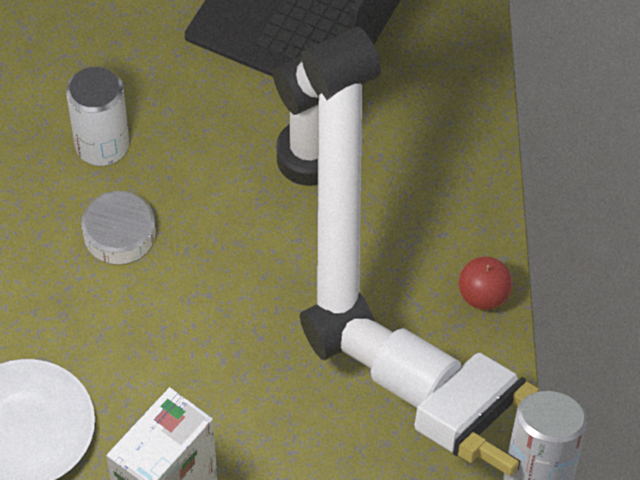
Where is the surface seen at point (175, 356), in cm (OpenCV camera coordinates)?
(-16.6, 13.3, 249.5)

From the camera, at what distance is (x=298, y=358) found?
249.6cm

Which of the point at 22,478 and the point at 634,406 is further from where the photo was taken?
the point at 634,406

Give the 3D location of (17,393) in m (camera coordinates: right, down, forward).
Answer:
(-0.342, 0.173, 2.462)

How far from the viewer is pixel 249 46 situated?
270.6cm

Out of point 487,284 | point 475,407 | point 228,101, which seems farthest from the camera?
point 228,101

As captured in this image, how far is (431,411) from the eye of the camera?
2.319 meters

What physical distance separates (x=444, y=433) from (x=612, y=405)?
3.049 ft

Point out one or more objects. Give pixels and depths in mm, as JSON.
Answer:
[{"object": "can", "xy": [118, 227], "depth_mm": 2542}]

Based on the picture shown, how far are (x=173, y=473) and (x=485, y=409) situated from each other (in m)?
0.342

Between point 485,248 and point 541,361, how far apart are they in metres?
0.693

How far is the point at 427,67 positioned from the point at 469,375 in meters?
0.499

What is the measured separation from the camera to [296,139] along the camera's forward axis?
101.01 inches

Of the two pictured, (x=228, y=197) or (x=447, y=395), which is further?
(x=228, y=197)

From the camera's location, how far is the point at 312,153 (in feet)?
8.469

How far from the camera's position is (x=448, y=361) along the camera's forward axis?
2357mm

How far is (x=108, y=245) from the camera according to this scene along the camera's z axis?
253.0 centimetres

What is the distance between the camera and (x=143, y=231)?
2540mm
